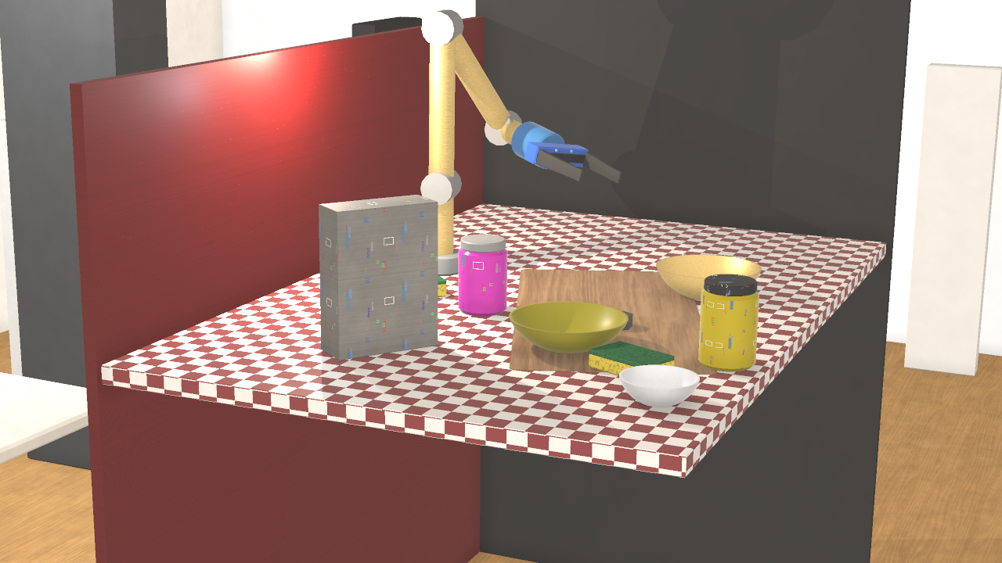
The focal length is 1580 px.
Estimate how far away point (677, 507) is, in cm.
336.6
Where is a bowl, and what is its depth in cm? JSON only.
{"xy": [659, 384], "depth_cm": 213.2}
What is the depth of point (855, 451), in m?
3.181
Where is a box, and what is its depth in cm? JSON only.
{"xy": [378, 275], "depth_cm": 226.6}
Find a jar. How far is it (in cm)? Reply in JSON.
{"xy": [482, 275], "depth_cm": 248.3}
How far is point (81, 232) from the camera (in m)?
2.178
